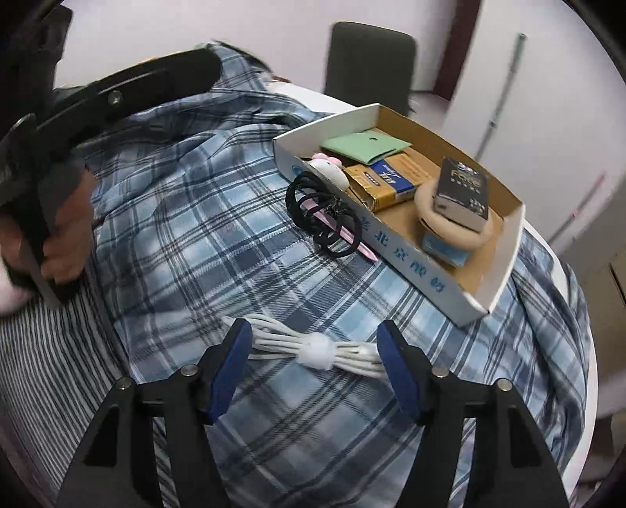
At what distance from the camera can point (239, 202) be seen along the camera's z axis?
8.78 inches

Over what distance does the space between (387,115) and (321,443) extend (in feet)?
1.22

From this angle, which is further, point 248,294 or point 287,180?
point 287,180

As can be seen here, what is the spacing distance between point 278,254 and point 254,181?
9.6 cm

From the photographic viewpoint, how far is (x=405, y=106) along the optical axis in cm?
88.8

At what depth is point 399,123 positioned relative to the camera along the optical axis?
0.907 feet

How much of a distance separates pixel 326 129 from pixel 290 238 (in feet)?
0.48

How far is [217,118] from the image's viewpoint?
0.27 metres

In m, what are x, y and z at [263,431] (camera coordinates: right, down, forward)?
(-0.030, 0.109, 0.123)

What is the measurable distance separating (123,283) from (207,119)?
0.786 feet

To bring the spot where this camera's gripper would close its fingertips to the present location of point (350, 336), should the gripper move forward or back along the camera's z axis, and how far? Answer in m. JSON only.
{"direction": "forward", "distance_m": 0.034}

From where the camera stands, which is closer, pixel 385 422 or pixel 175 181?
pixel 385 422

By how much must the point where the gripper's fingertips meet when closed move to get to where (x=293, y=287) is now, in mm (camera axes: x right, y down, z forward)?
(-15, -17, 46)

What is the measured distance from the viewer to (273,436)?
0.12 m

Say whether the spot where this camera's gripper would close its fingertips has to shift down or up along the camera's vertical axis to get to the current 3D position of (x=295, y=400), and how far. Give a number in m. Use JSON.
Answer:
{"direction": "down", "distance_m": 0.053}

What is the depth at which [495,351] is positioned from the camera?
6.18 inches

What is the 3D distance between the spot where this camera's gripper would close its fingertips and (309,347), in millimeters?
22

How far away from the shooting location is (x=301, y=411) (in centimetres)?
13.3

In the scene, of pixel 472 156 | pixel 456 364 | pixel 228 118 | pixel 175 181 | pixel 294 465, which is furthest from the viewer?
pixel 472 156

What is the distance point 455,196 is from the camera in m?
0.16

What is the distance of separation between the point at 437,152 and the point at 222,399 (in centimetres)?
33.4

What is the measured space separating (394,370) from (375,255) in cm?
12.4

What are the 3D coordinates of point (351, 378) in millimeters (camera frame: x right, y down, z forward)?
(27, 79, 146)

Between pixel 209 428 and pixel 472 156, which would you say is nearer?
pixel 209 428

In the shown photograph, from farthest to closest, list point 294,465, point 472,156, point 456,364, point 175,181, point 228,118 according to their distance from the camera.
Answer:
point 472,156
point 228,118
point 175,181
point 456,364
point 294,465

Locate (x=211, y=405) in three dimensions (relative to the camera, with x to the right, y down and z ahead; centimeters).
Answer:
(-3.1, 4.5, 6.1)

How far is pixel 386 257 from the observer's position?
0.19m
